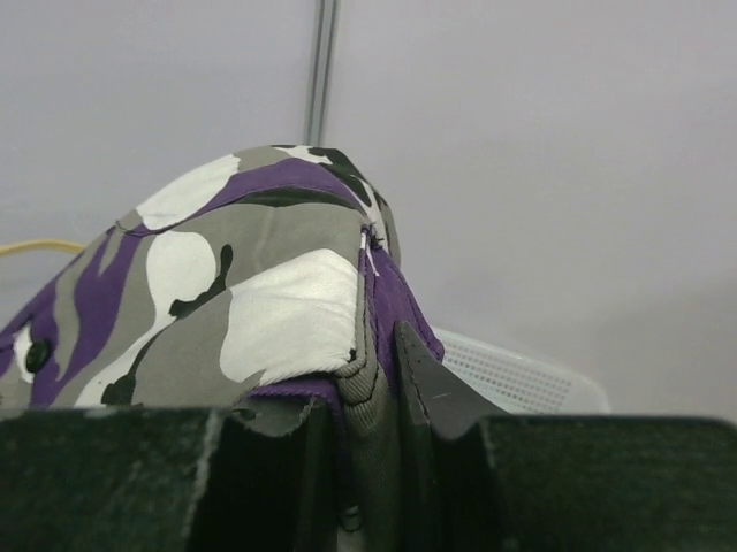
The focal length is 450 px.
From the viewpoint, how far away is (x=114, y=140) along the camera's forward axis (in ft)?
2.020

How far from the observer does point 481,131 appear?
0.693 m

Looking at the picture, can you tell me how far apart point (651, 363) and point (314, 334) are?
0.726 m

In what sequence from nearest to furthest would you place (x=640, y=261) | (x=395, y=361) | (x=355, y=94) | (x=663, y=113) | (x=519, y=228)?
(x=395, y=361)
(x=663, y=113)
(x=640, y=261)
(x=519, y=228)
(x=355, y=94)

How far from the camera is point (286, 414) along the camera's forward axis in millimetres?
75

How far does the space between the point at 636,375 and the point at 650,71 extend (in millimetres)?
435

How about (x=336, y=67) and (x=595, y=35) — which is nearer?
(x=595, y=35)

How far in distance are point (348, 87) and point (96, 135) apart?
0.420 m

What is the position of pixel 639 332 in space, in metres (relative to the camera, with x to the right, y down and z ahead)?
(0.396, 0.080, 0.665)

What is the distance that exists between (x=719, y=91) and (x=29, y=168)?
2.711ft

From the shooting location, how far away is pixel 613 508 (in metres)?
0.030

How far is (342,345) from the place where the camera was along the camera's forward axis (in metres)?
0.096

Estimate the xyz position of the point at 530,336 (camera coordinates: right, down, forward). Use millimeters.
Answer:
(270, 99, 776)

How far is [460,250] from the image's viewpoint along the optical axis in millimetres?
798

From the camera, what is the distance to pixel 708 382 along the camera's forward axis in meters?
0.634

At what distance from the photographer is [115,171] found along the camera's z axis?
0.636m

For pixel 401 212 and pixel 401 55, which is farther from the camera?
pixel 401 212

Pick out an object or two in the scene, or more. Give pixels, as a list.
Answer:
- trousers (232, 266)
